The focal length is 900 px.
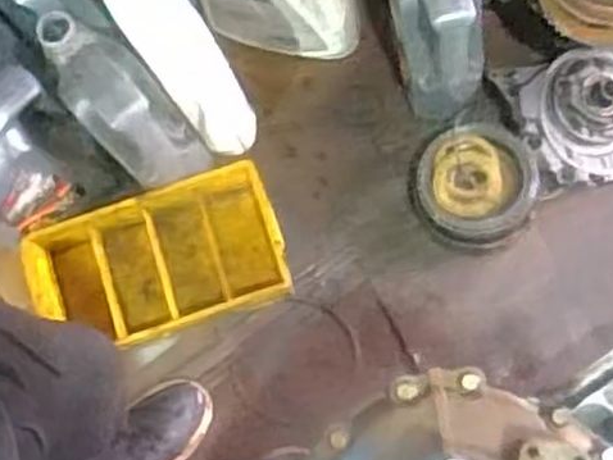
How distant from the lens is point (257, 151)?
1.395 meters

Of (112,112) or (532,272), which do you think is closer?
(112,112)

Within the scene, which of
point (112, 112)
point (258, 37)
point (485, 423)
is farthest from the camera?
point (258, 37)

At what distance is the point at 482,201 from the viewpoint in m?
1.264

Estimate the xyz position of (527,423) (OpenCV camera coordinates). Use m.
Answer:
(0.158, 0.138, 0.628)

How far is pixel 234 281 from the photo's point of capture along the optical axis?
4.370 feet

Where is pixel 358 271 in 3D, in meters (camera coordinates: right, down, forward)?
(0.077, 0.061, 1.315)

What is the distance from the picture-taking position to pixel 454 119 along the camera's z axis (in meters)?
1.312

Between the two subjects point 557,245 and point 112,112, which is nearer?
point 112,112

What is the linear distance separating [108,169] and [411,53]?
479 mm

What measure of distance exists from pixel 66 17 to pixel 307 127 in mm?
383

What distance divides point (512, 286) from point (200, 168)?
1.580 ft

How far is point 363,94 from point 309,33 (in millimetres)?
118

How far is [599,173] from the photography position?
128.7 cm

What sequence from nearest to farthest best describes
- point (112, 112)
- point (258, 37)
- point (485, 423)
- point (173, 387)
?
point (485, 423) < point (112, 112) < point (173, 387) < point (258, 37)

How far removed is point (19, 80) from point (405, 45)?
502 millimetres

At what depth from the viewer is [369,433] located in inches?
25.52

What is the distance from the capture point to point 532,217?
51.16 inches

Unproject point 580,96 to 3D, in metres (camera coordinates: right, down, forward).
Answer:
(0.389, -0.189, 1.276)

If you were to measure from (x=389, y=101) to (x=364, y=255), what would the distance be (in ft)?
0.757

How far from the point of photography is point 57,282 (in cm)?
135.6

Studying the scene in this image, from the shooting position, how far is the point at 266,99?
1.414 meters

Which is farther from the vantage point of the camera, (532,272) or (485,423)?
(532,272)
